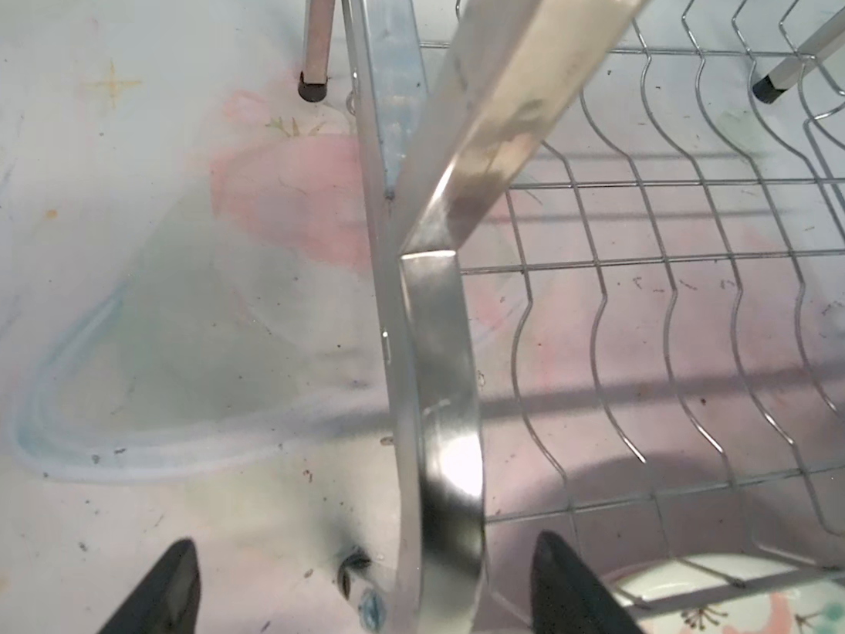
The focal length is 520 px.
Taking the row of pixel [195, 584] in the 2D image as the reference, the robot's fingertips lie above it.
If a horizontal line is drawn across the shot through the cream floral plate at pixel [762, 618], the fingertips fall above it.
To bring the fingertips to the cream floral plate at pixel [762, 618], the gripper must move 0.148 m right, 0.106 m down and 0.051 m forward.
